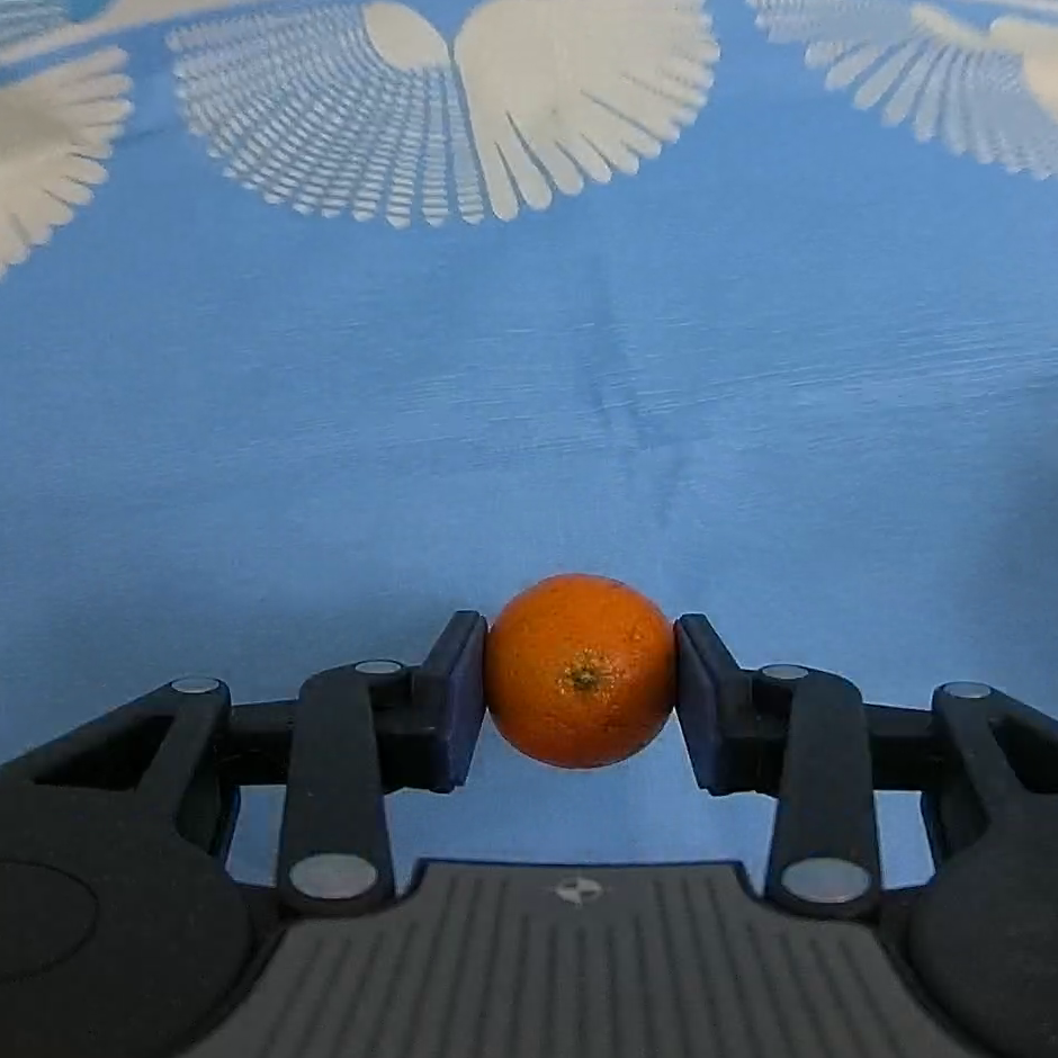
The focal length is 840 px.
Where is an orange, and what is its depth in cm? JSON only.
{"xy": [575, 651], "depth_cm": 13.1}
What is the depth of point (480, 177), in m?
0.348
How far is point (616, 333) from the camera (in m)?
0.307
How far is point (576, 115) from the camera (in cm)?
36.5
